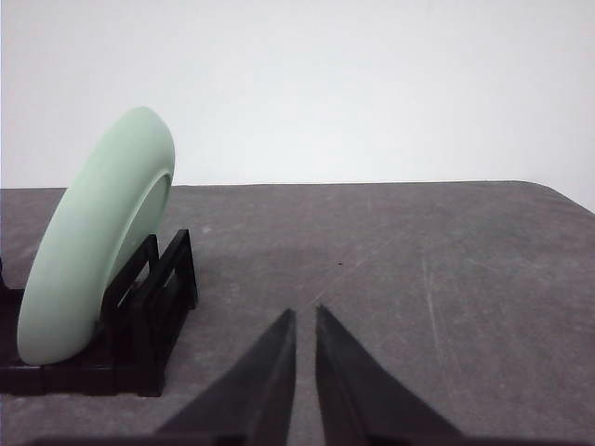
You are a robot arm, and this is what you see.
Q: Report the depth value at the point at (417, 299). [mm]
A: 412
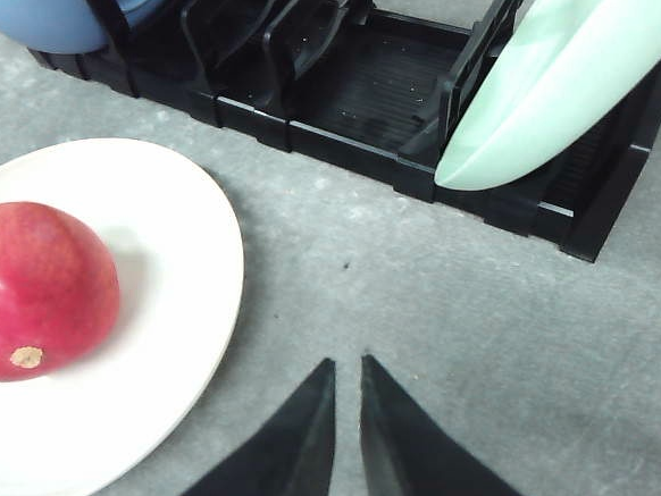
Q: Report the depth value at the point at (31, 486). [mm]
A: 223
